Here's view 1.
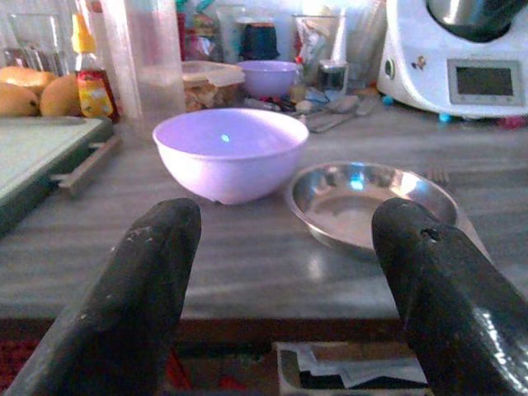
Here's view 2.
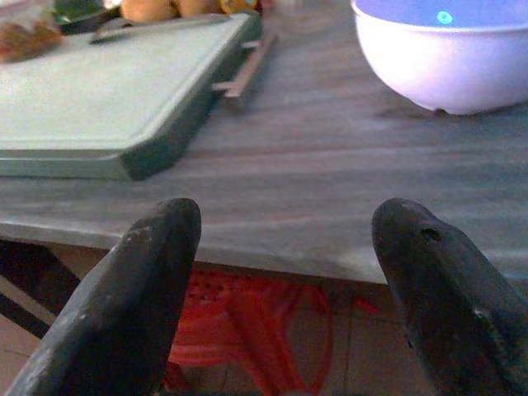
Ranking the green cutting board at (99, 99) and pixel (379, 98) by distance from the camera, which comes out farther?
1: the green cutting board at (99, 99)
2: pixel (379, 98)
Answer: 1
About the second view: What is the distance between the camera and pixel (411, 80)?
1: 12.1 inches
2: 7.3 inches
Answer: 2
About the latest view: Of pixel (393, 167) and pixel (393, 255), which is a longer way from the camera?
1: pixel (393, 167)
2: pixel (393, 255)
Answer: 1
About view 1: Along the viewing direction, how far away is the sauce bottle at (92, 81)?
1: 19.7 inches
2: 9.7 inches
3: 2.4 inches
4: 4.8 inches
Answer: 1
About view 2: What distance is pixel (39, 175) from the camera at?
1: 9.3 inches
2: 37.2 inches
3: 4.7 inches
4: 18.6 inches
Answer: 1
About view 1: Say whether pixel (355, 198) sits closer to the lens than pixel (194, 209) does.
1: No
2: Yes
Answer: 1
